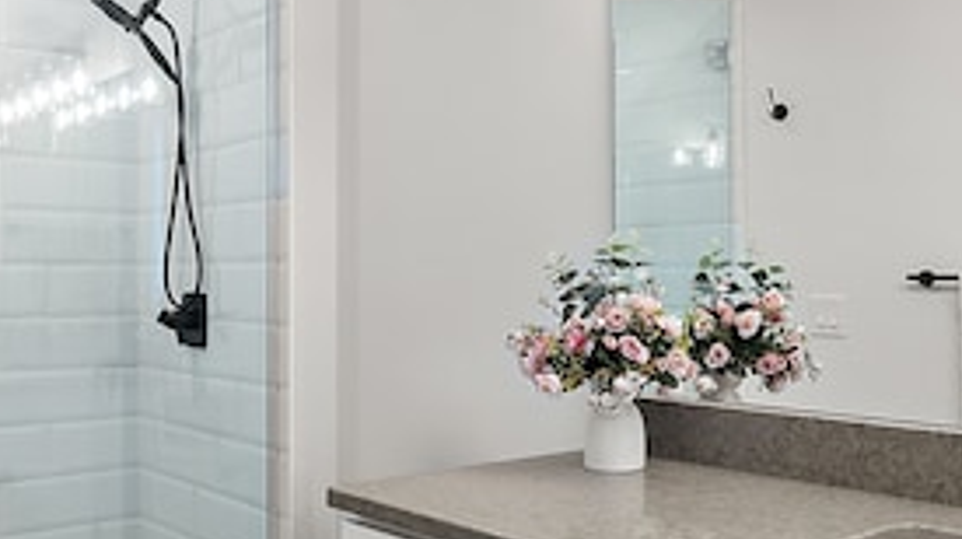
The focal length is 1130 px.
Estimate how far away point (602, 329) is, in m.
1.797
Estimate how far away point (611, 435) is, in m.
1.835
